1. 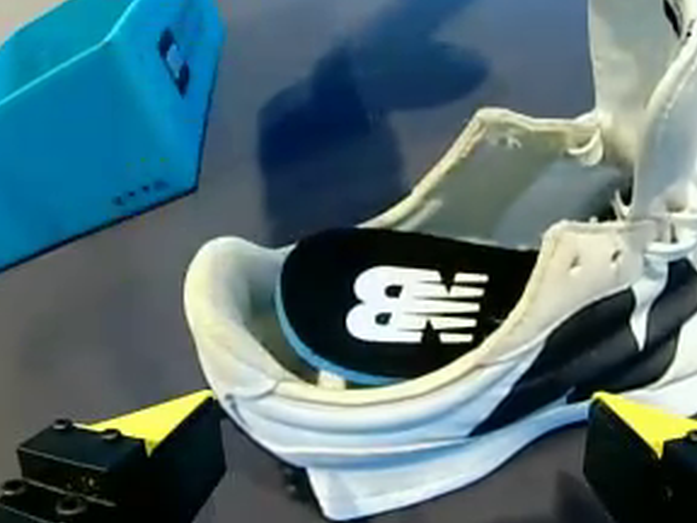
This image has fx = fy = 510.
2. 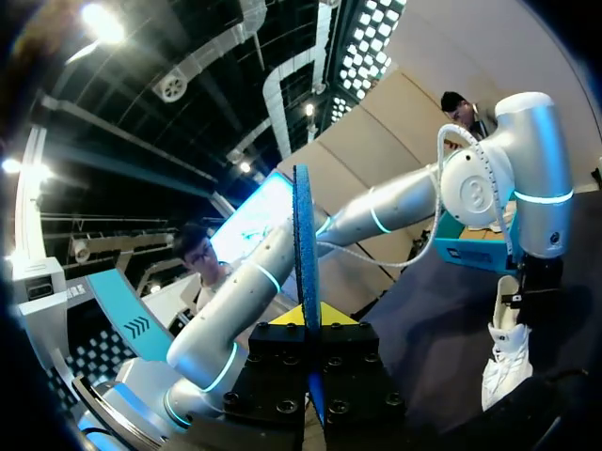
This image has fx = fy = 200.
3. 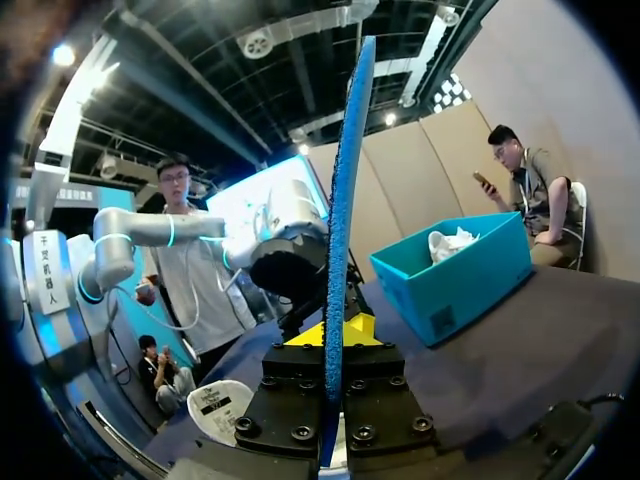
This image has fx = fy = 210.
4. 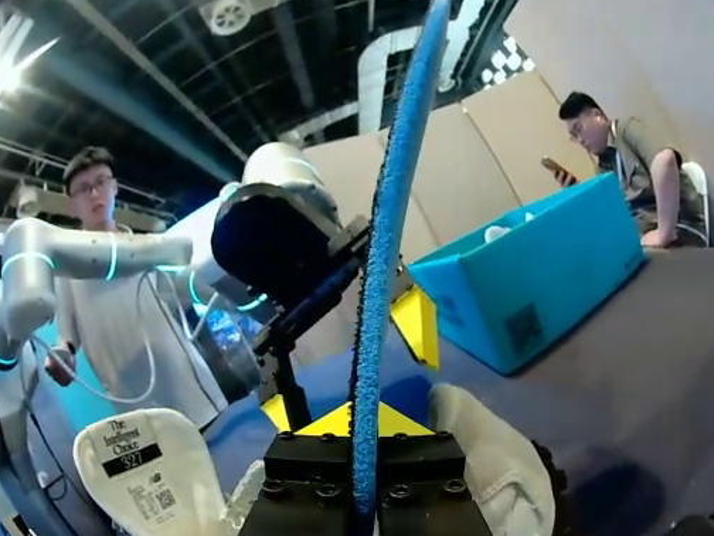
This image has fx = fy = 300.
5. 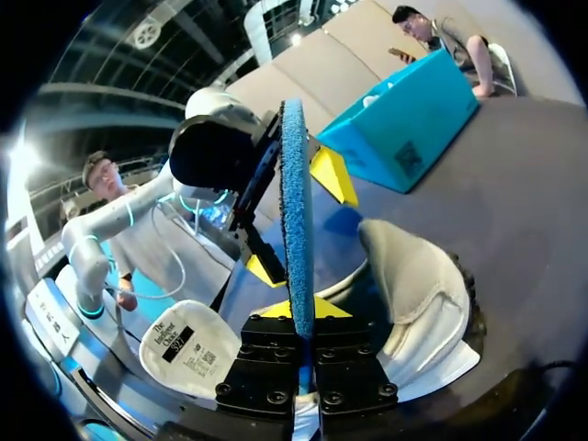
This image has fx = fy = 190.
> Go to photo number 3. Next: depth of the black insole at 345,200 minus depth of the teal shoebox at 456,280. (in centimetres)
-23.7 cm.
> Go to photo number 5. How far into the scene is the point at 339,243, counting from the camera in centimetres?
33.4 cm.
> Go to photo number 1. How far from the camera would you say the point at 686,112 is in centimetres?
9.2 cm.
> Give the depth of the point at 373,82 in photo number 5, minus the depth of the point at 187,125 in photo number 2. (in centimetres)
-174.8 cm.
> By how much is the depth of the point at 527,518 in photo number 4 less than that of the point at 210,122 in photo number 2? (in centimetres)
382.2 cm.
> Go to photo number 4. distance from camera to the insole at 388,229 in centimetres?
6.9 cm.
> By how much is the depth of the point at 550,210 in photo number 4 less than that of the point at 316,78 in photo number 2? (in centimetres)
412.3 cm.
